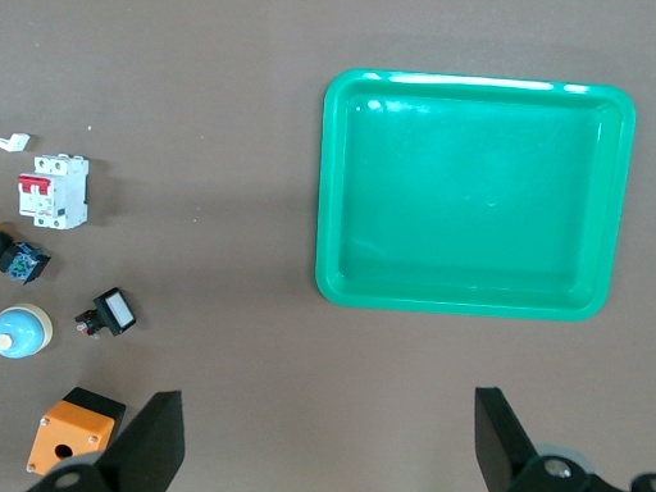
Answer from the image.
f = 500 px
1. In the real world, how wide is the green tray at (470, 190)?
Probably around 334 mm.
